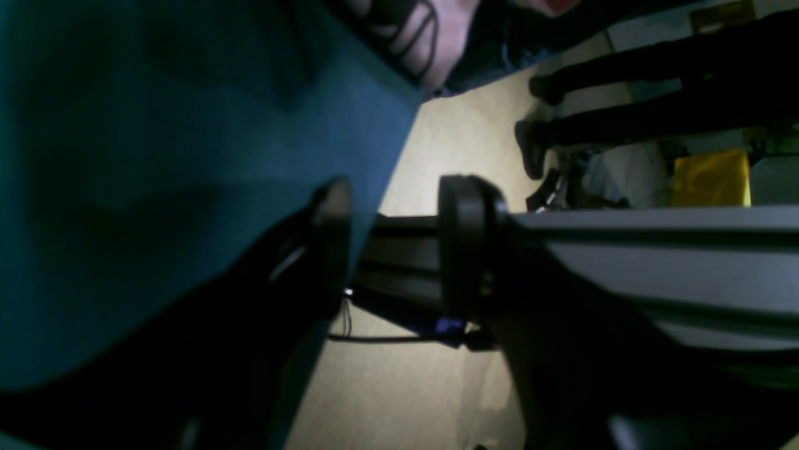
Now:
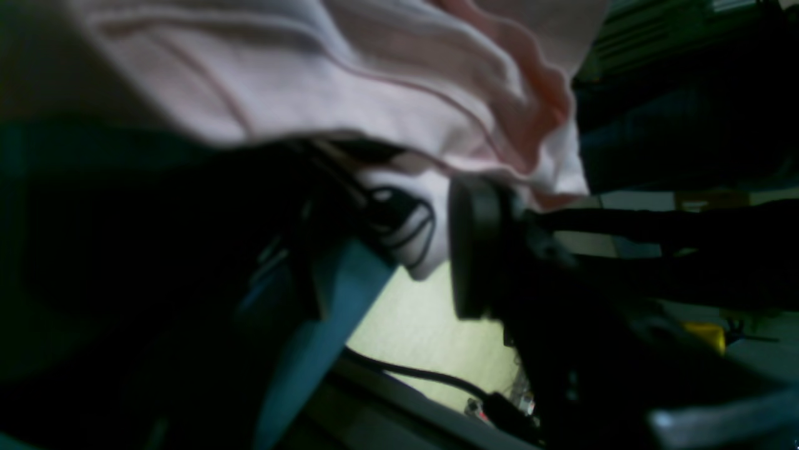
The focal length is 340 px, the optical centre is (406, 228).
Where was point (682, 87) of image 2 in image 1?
out of view
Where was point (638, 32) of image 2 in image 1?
out of view
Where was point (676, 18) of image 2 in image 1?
out of view
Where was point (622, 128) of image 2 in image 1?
out of view
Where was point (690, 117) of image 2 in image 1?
out of view
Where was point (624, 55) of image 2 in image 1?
out of view
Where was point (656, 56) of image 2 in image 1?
out of view
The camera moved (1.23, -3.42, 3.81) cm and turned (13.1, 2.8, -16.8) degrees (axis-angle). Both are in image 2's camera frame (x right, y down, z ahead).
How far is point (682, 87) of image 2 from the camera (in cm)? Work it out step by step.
Same point in image 1: out of view, so can't triangulate
Estimated depth: about 62.5 cm
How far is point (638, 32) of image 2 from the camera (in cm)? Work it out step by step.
Same point in image 1: out of view, so can't triangulate
Estimated depth: about 62.4 cm
